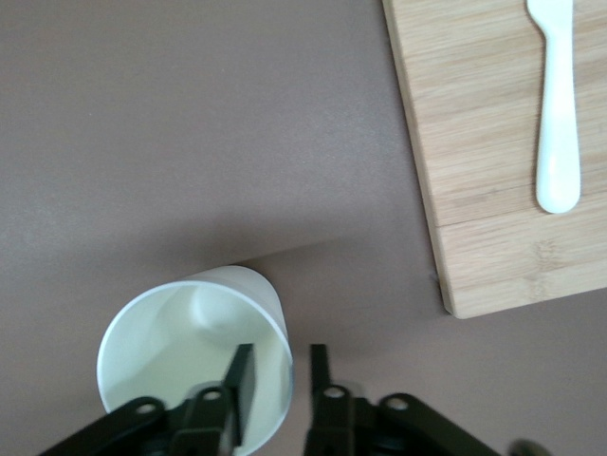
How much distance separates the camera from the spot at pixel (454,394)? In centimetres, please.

22.4 centimetres.

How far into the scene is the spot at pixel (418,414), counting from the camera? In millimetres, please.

Looks like 103 millimetres.

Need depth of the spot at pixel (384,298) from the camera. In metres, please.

It's 0.219 metres away.

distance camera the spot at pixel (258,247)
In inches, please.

The depth is 8.5 inches.

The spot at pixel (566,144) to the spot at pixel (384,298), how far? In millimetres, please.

131 millimetres

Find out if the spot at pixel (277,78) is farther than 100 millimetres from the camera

Yes.

